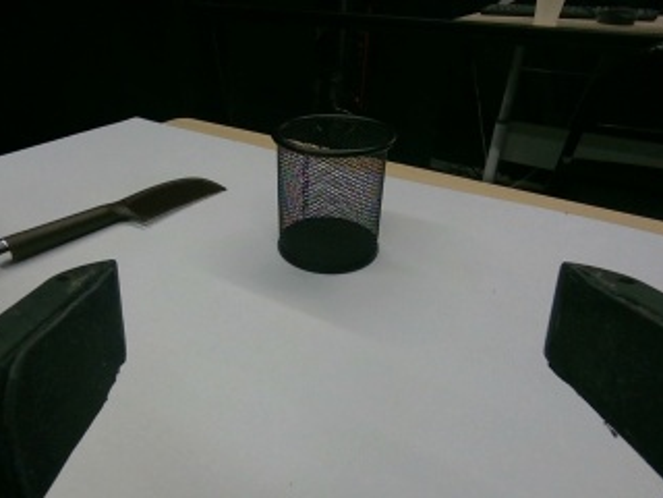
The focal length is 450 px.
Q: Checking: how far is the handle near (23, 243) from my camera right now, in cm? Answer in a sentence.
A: The handle near (23, 243) lies at roughly 35.0 cm from the camera.
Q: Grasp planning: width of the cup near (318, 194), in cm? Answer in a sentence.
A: The true width of the cup near (318, 194) is 7.6 cm.
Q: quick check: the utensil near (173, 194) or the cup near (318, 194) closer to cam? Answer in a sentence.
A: The utensil near (173, 194) and the cup near (318, 194) differ in depth, and the closer of them is the cup.
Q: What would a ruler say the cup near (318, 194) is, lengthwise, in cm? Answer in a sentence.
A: The overall length of the cup near (318, 194) works out to 12.6 cm.
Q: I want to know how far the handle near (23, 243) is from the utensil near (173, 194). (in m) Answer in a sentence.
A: The distance of the handle near (23, 243) from the utensil near (173, 194) is about 0.148 m.
